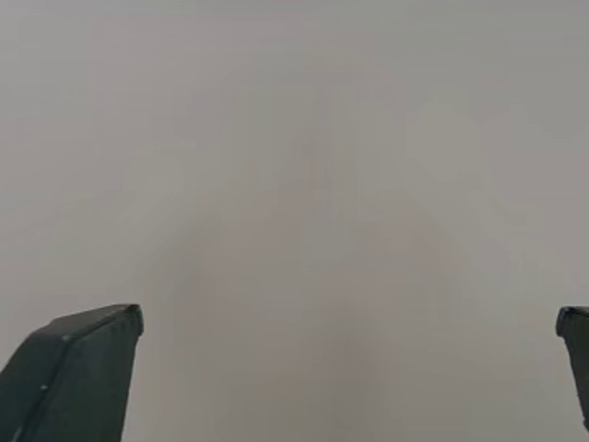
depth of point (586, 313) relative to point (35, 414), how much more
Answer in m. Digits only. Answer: 0.033
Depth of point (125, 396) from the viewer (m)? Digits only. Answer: 0.091
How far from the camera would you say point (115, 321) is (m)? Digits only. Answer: 0.089
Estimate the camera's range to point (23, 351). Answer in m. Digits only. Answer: 0.073
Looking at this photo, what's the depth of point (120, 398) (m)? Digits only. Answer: 0.088
